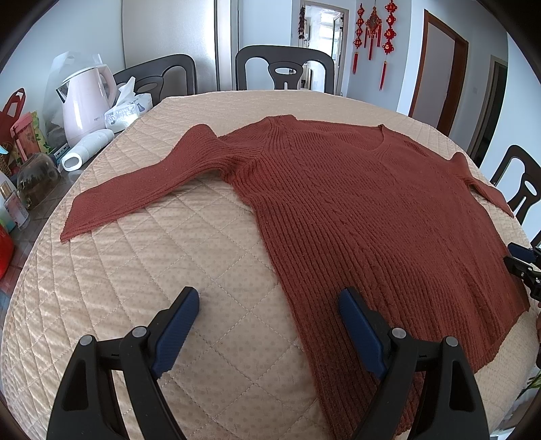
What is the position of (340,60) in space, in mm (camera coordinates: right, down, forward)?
(1293, -2940, 2529)

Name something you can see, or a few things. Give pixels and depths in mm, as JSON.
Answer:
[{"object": "quilted beige table cover", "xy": [142, 278], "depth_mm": 121}]

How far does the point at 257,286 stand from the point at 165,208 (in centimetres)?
10.9

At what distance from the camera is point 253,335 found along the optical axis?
10.1 centimetres

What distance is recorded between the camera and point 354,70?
240.9 cm

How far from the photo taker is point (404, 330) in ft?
0.211

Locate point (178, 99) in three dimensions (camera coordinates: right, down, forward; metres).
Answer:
(-0.263, -0.390, 0.491)

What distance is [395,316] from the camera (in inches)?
3.81

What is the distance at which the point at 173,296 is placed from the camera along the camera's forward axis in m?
0.114

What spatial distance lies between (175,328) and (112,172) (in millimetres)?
255

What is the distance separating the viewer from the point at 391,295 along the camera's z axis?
4.19 inches

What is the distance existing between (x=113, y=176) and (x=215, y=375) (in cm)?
25.9

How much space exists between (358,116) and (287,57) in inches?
19.32

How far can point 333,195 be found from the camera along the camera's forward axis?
0.173 meters

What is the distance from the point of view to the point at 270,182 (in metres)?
0.180

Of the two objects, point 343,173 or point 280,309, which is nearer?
point 280,309

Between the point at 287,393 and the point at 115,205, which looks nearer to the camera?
the point at 287,393

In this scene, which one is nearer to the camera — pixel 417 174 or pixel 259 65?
pixel 417 174
